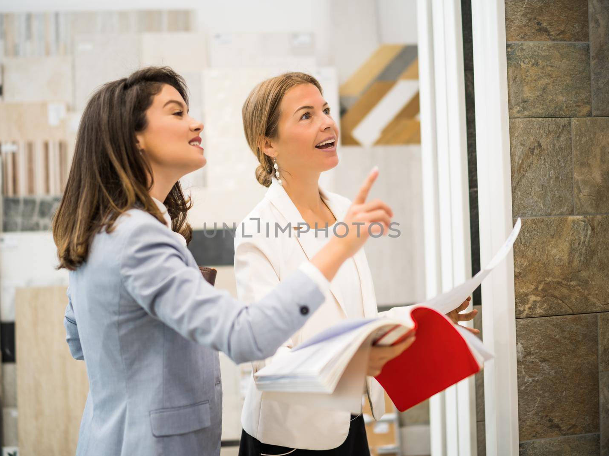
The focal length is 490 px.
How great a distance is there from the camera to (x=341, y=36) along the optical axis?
3033 millimetres

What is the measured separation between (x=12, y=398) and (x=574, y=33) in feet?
10.6

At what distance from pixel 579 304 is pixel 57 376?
2653 mm

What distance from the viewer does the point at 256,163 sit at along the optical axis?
9.50 feet

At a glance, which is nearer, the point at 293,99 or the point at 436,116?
the point at 293,99

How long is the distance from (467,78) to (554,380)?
0.95m

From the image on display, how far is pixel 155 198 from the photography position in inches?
42.4

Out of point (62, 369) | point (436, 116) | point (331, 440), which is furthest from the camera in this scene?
point (62, 369)

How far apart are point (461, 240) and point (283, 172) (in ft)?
2.03

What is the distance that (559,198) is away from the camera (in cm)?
140

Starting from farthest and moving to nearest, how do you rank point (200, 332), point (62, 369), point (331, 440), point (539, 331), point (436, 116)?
1. point (62, 369)
2. point (436, 116)
3. point (539, 331)
4. point (331, 440)
5. point (200, 332)

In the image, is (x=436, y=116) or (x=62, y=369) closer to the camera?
(x=436, y=116)

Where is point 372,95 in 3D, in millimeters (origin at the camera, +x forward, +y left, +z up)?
(3013, -418, 823)

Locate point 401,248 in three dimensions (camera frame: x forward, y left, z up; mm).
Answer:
(2982, -594, -126)

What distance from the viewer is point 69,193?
1.02 meters

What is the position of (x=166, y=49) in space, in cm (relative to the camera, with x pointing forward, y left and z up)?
(286, 81, 105)

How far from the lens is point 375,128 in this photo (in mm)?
3023

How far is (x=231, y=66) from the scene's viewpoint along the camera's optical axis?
2928 mm

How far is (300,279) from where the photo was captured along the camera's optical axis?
0.82 meters

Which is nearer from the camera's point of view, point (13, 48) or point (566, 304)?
point (566, 304)

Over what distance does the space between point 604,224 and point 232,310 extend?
1.16 metres

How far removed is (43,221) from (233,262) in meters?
1.14

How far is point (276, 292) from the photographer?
82 centimetres
